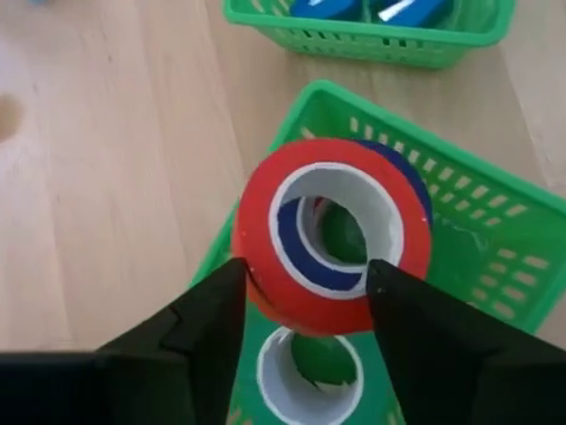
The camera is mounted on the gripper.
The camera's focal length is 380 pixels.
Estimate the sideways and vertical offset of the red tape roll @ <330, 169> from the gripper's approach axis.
0.005 meters right, 0.029 meters up
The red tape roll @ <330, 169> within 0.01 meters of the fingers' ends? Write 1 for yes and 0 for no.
0
